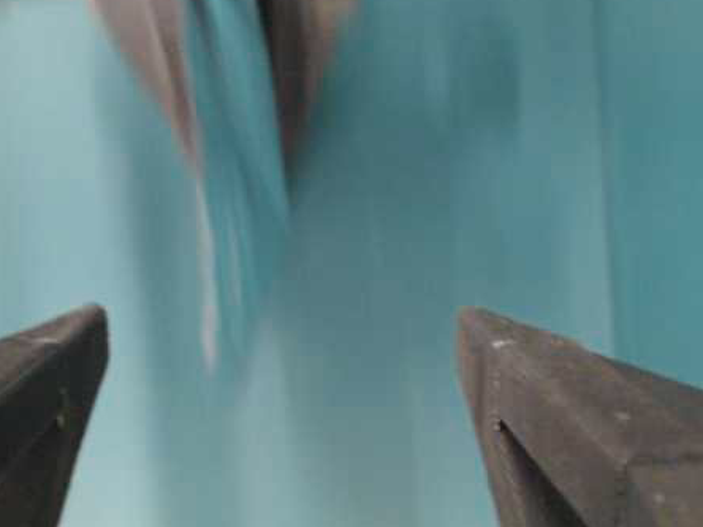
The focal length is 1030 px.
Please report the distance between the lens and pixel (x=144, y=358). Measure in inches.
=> 15.6 in
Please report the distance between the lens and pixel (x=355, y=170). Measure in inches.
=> 15.7 in
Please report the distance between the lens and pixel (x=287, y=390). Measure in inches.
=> 15.8 in
